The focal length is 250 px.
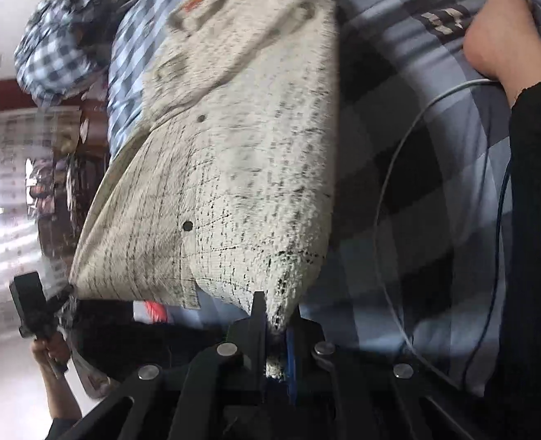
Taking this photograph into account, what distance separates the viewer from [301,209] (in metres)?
0.12

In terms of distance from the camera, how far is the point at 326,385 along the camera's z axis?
60 mm

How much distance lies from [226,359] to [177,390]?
0.060ft

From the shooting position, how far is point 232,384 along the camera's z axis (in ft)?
0.20

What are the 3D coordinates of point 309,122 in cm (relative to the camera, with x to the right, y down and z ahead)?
(2.1, -5.4, 13.1)

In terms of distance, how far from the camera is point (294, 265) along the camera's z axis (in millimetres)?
109

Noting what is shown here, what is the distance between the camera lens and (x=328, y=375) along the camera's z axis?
0.06 meters

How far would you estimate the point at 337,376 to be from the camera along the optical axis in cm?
5.8

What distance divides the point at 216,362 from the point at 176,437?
29 millimetres

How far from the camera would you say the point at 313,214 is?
12.0 cm

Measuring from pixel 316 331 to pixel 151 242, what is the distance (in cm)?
17.7

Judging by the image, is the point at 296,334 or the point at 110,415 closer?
the point at 110,415

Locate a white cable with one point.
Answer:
(376, 220)

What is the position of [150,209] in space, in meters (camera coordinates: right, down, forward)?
(-0.111, -0.011, 0.216)

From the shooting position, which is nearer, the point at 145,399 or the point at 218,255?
the point at 145,399

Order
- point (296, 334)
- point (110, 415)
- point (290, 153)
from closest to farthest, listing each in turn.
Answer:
point (110, 415)
point (296, 334)
point (290, 153)

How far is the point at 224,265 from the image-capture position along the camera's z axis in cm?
16.1

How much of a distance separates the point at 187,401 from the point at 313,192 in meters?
0.10
